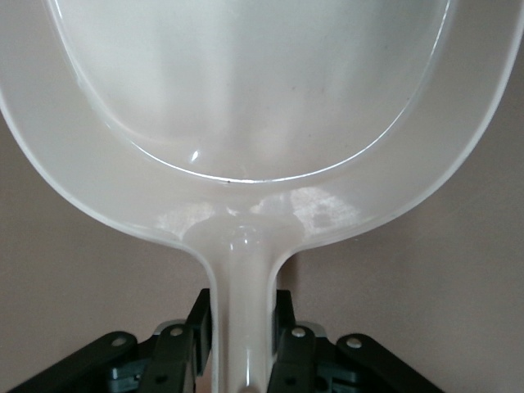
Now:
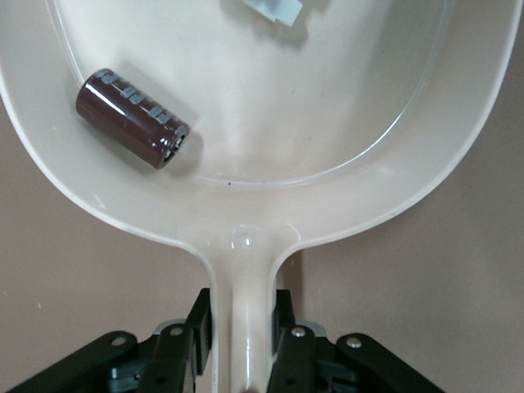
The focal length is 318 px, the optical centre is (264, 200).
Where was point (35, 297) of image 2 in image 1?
out of view
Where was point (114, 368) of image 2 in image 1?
on the gripper
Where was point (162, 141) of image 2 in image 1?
moved
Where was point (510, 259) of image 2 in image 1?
[477, 178]
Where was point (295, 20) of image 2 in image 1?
out of view
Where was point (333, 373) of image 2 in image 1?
on the gripper
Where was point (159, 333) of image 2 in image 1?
on the gripper
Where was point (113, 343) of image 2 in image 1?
on the gripper
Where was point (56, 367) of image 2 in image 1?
on the gripper
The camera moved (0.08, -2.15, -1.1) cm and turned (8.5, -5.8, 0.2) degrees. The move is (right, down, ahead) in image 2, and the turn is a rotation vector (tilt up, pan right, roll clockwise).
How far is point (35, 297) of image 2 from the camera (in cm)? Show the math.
In image 1: out of view, so can't triangulate
Depth by eye ≈ 23.4 cm
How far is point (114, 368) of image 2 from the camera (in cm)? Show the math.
In image 1: it moves with the camera, so can't triangulate
Depth by eye ≈ 10.3 cm
